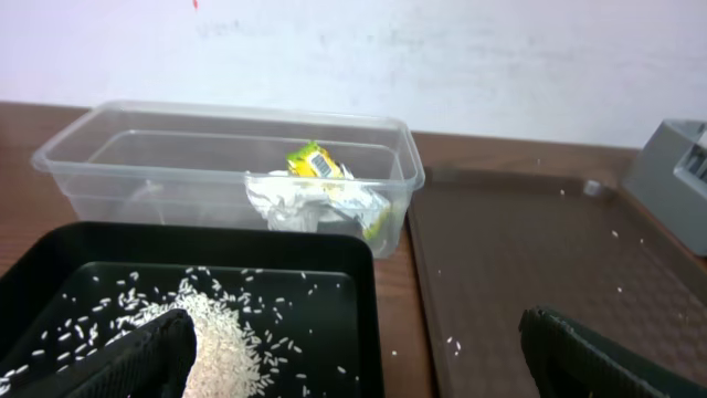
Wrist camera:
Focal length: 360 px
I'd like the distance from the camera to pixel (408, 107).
Roughly 58.4 centimetres from the viewpoint.
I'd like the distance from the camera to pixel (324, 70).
Roughly 54.6 centimetres from the viewpoint.
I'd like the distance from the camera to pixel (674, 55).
Roughly 54.6 centimetres from the viewpoint.
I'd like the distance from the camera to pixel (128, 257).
Roughly 32.3 centimetres from the viewpoint.
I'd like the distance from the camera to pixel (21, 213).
Roughly 36.9 centimetres from the viewpoint.
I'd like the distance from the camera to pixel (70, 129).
Roughly 32.2 centimetres from the viewpoint.
